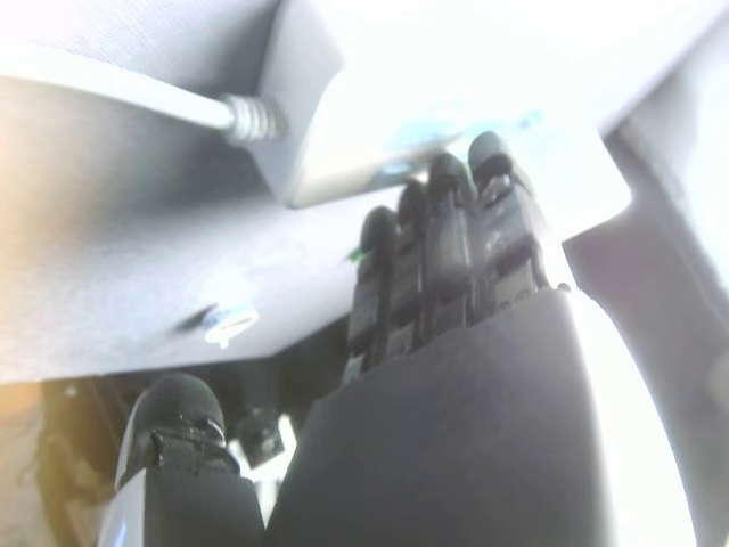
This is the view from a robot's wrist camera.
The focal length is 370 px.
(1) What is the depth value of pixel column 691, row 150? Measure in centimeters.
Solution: 46.1
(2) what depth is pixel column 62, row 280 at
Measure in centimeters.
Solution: 16.6
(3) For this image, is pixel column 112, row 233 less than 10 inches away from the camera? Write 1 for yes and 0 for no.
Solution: 1
